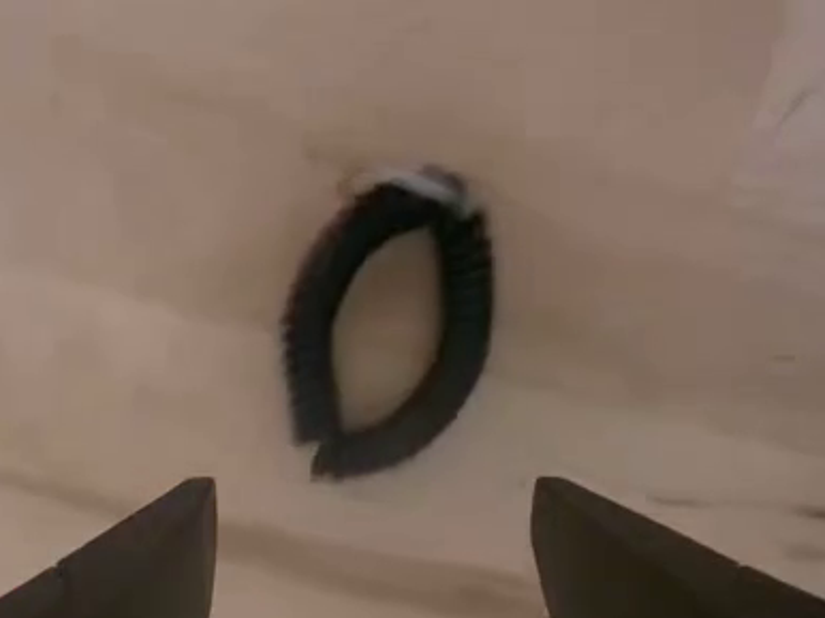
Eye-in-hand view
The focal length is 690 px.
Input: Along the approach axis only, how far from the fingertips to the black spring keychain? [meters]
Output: 0.054 m.
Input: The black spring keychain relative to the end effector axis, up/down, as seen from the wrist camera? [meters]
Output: Up 0.014 m.
